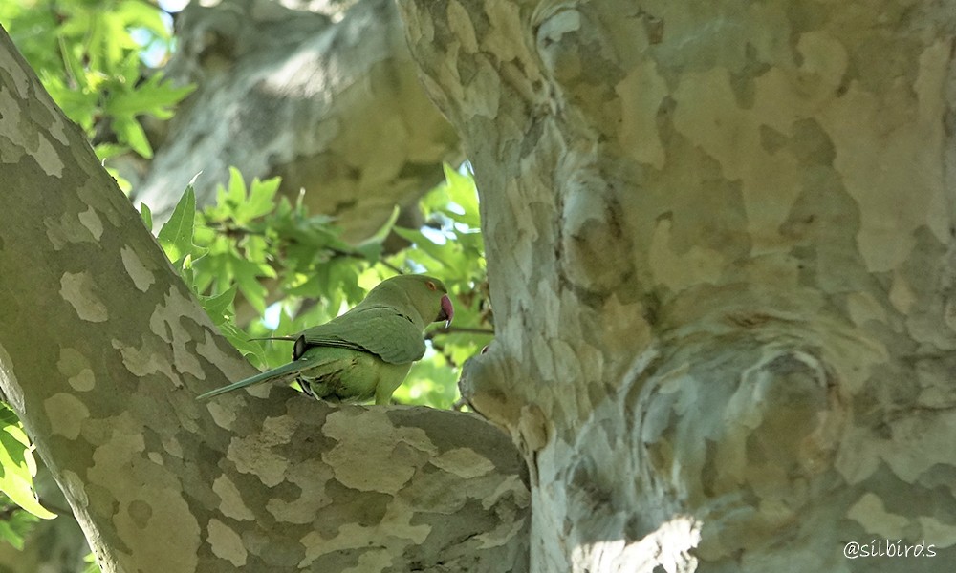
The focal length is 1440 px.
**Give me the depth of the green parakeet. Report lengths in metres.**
1.63 metres

